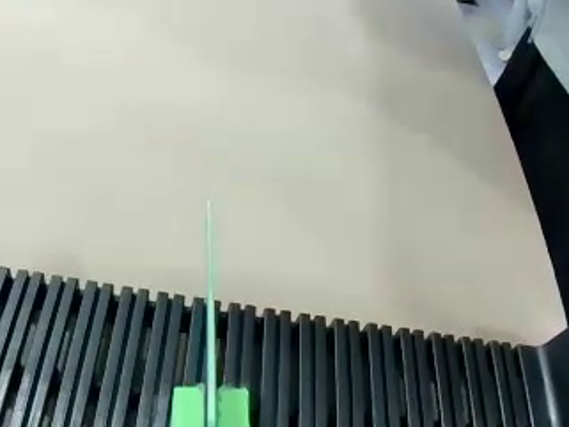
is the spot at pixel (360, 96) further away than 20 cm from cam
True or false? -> true
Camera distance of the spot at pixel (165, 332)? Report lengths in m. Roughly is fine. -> Around 0.26 m.
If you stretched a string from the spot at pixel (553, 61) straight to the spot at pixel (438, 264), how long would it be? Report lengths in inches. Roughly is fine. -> It's about 9 in.
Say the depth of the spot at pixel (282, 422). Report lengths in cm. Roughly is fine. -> 25 cm, roughly.
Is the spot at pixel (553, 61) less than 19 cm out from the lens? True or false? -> false
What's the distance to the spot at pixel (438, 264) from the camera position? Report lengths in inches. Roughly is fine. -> It's about 14 in away.
